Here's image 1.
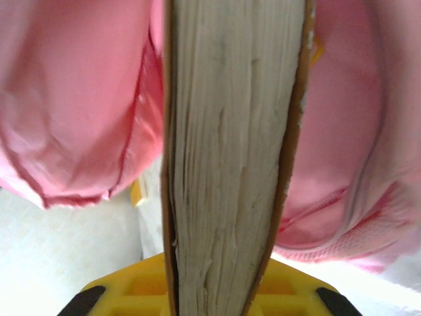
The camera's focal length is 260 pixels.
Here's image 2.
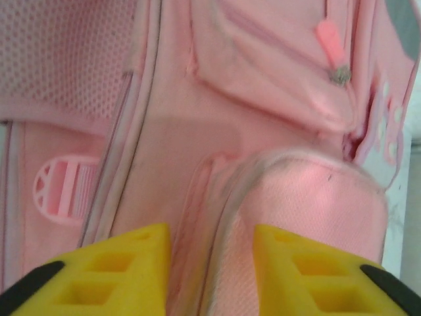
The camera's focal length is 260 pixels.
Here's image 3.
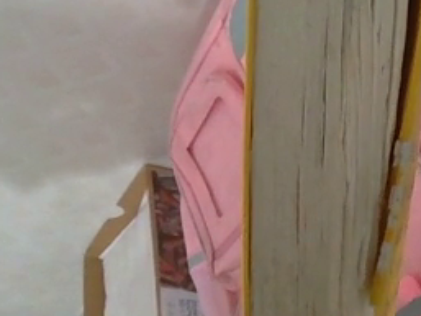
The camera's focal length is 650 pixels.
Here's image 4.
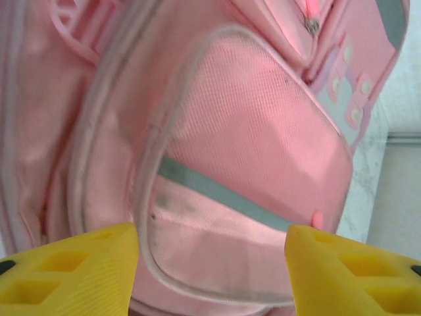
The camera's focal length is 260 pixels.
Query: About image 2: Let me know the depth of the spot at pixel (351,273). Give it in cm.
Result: 6.0 centimetres.
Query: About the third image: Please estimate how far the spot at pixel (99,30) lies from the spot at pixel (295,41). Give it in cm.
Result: 51.6 centimetres.
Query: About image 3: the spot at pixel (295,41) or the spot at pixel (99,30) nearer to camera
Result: The spot at pixel (295,41).
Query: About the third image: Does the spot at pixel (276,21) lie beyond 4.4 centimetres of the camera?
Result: Yes.
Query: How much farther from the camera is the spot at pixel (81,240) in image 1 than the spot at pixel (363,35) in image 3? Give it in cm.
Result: 71.0 centimetres.
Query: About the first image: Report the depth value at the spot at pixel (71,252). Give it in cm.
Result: 76.2 centimetres.
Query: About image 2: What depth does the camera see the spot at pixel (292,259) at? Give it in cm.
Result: 6.7 centimetres.
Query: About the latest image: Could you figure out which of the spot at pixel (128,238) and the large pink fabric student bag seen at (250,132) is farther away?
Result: The large pink fabric student bag seen at (250,132).
